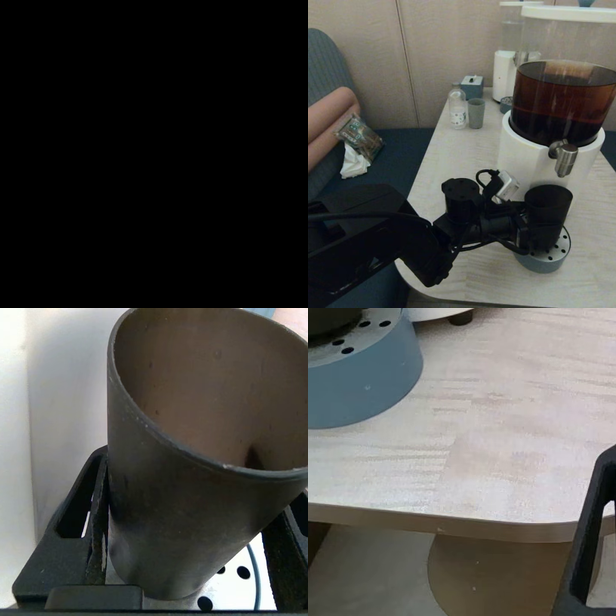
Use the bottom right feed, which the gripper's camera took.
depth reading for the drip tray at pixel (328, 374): 34 centimeters
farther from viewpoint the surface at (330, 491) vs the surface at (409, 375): the surface at (409, 375)
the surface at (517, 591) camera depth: 104 centimeters
